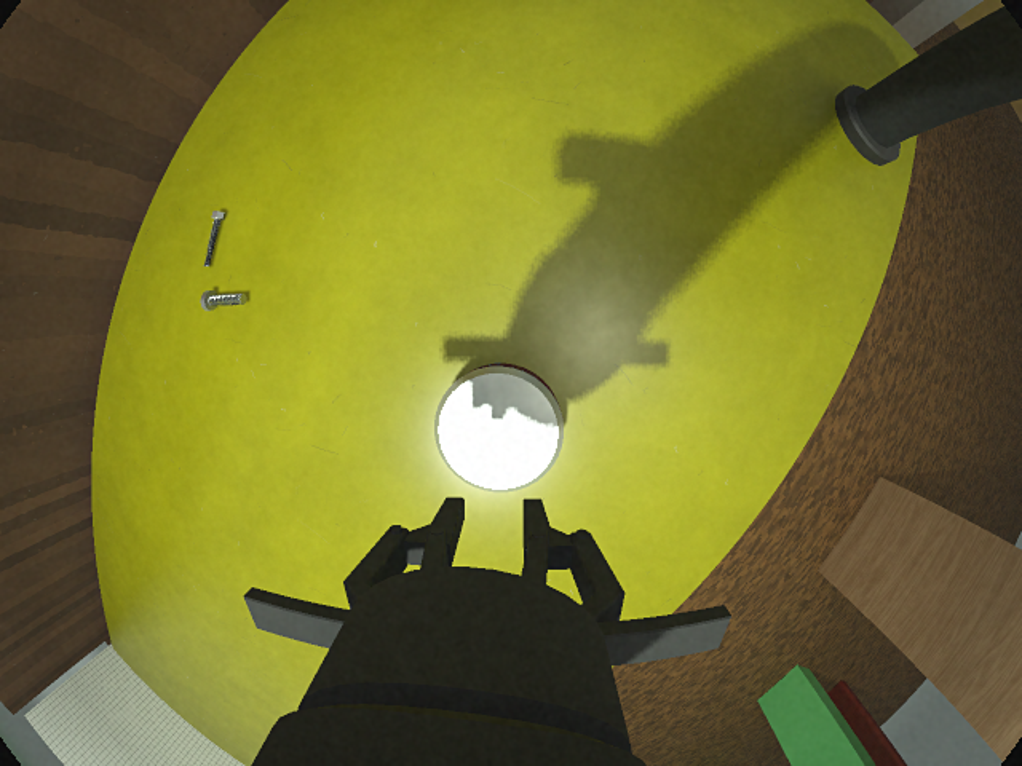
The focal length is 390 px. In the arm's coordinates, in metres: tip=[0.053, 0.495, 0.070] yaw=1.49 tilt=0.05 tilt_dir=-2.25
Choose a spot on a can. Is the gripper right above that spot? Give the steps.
Can: pixel (499, 428)
Spot straight below the gripper: (507, 451)
Error right in the image ≈ -0.005 m
Error up in the image ≈ 0.015 m
Image right, in the arm's axes = (cos(yaw), sin(yaw)) = (cos(1.49), sin(1.49)) = (0.081, 0.997)
Image up, in the arm's axes = (-sin(yaw), cos(yaw)) = (-0.997, 0.081)
Move = error right × image right + error up × image up = -0.005 × (0.081, 0.997) + 0.015 × (-0.997, 0.081) = (-0.015, -0.004) m
Goal = tip + move = (0.053, 0.495) + (-0.015, -0.004) = (0.038, 0.491) m
Length of the move = √((-0.015)² + (-0.004)²) = 0.016 m
Lined up (within 0.02 m)? 0.016 < 0.02, so yes
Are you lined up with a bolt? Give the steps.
Bolt: pixel (213, 300)
Spot straight below the gripper: (507, 451)
Error right in the image ≈ -0.265 m
Error up in the image ≈ 0.111 m
Image right, in the arm's axes = (cos(yaw), sin(yaw)) = (cos(1.49), sin(1.49)) = (0.081, 0.997)
Image up, in the arm's axes = (-sin(yaw), cos(yaw)) = (-0.997, 0.081)
Move = error right × image right + error up × image up = -0.265 × (0.081, 0.997) + 0.111 × (-0.997, 0.081) = (-0.132, -0.255) m
Goal = tip + move = (0.053, 0.495) + (-0.132, -0.255) = (-0.079, 0.240) m
Length of the move = √((-0.132)² + (-0.255)²) = 0.287 m
Lined up (within 0.02 m)? 0.287 ≥ 0.02, so no
